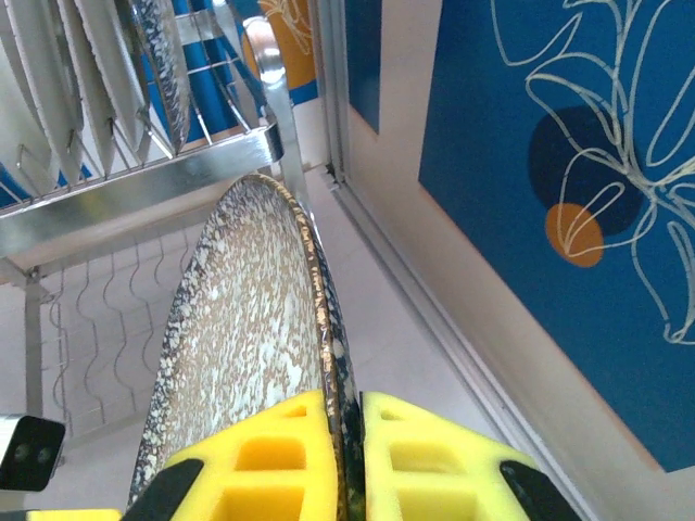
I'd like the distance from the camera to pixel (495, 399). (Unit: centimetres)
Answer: Pixel (495, 399) sits about 57.2 cm away.
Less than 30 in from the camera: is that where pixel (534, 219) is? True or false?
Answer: true
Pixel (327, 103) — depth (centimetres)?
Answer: Around 71.3 cm.
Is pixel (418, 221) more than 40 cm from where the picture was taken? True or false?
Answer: true
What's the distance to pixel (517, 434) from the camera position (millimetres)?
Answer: I'd say 545 mm.
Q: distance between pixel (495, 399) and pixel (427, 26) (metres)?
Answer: About 0.465 m apart.
